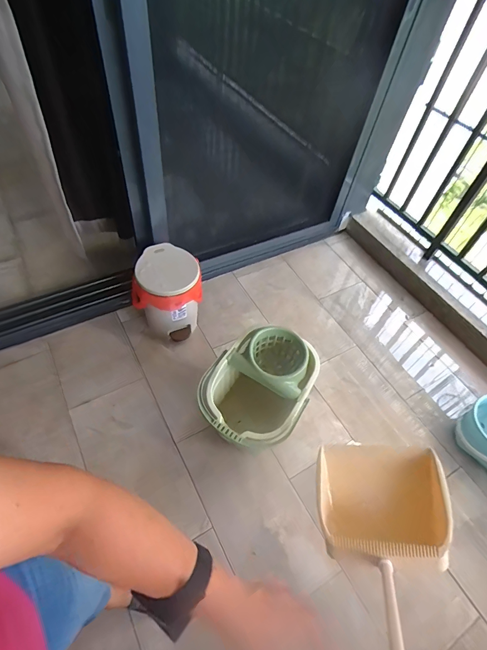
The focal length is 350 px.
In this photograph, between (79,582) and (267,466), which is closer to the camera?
(79,582)

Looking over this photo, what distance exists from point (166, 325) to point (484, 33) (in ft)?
5.73

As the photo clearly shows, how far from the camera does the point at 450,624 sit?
43.19 inches

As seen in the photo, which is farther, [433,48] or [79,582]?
[433,48]

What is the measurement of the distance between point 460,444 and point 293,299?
96.2cm

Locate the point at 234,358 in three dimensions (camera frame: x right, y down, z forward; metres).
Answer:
(-0.032, 0.119, 1.240)

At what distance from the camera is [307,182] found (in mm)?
2078

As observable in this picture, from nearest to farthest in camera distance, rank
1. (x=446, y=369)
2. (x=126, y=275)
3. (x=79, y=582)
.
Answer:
(x=79, y=582) → (x=126, y=275) → (x=446, y=369)

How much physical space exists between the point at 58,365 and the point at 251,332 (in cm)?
93.1

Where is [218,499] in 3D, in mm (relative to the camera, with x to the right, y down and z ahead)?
(-94, 654, 1307)

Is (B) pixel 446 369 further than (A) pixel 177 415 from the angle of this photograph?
Yes

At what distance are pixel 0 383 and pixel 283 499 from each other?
4.025ft

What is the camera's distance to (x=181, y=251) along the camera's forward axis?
1.50 metres

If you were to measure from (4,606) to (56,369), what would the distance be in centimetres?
136.6

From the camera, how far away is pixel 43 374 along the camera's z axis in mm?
1514

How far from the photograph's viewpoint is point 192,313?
1.55 metres

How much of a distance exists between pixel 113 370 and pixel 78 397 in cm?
17.9

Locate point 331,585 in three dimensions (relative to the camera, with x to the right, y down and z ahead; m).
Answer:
(0.282, 0.838, 1.121)

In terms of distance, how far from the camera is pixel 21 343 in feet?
5.42

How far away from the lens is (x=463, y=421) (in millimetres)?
1406

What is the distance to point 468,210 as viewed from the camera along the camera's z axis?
67.25 inches

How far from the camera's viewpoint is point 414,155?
1.84 meters

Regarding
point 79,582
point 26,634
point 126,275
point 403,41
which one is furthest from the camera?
point 126,275
